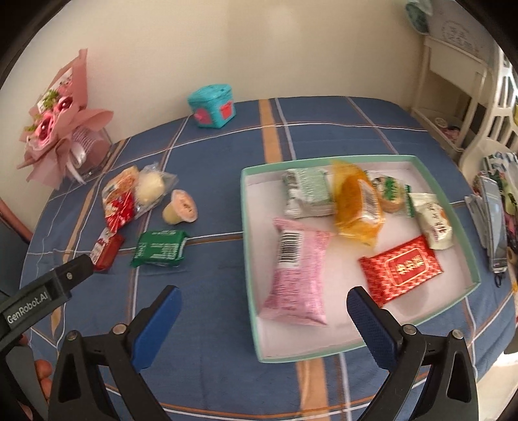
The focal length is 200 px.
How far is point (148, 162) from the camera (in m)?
0.349
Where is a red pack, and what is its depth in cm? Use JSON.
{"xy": [401, 270], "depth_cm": 17.5}
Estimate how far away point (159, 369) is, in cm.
15.8
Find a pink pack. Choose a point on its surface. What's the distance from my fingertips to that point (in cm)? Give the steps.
Where the fingertips would meet: at (264, 283), depth ≈ 12.9 cm
Pink pack: at (296, 275), depth ≈ 16.6 cm
Forward = object depth − fingertip depth = 16.6 − 12.9 = 3.7 cm
Right of the fingertips ≈ 2.8 cm
Down from the fingertips ≈ 0.4 cm
Distance = √(forward² + right² + down²) = √(3.7² + 2.8² + 0.4²) = 4.7 cm
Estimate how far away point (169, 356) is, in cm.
16.7
